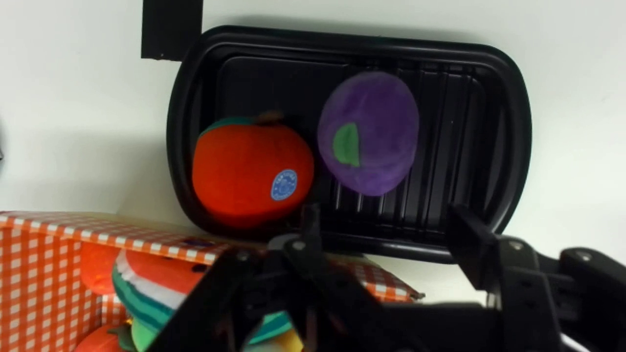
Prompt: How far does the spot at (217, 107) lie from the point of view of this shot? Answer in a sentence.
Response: Its depth is about 29.0 centimetres.

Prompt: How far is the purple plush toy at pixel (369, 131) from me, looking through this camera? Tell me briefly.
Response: Looks like 22.2 centimetres.

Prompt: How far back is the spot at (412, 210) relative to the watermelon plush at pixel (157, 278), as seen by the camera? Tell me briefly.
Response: 6.9 centimetres farther.

